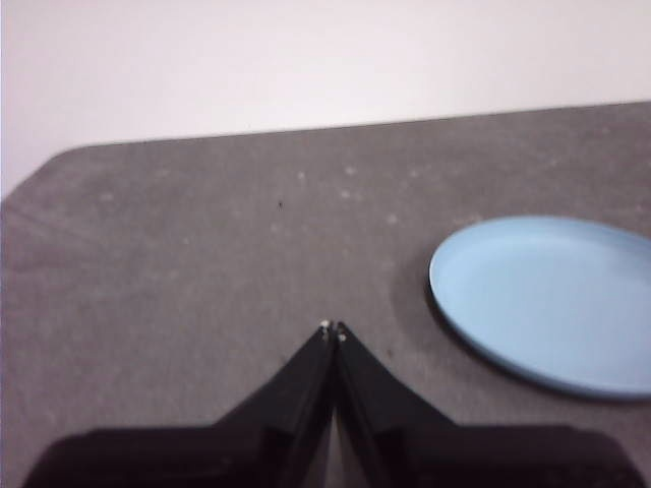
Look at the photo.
[request] From where the camera sits, does point (219, 174) lie nearer than the plate at (555, 300)?
[reply] no
[request] Tell me how far into the scene point (588, 405) sits, measured from the camera. (Unit: millimetres)
[reply] approximately 274 mm
[request] Range to point (128, 380) (millimetres)?
[reply] approximately 306 mm
[request] Point (189, 54) — depth (millimetres)?
[reply] approximately 696 mm
[request] Can you tell how far point (45, 384) is from the camera (millimetres)?
[reply] approximately 307 mm
[request] How far would I have to move to get from the plate at (555, 300) to point (45, 384) in a straight line (millimetres)?
[reply] approximately 365 mm
[request] Say how far point (189, 54) is from point (412, 206). (Unit: millimetres)
[reply] approximately 432 mm
[request] Quick one: depth of point (141, 61) (millimetres)?
[reply] approximately 694 mm
